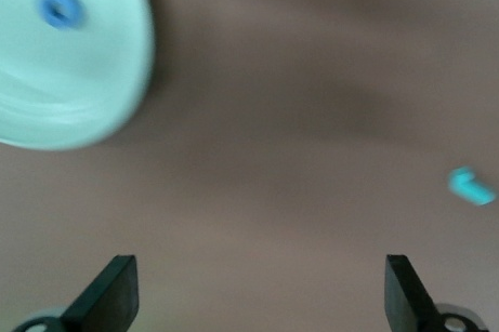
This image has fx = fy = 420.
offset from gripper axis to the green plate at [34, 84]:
left by 169mm, up by 65mm
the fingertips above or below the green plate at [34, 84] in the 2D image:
below
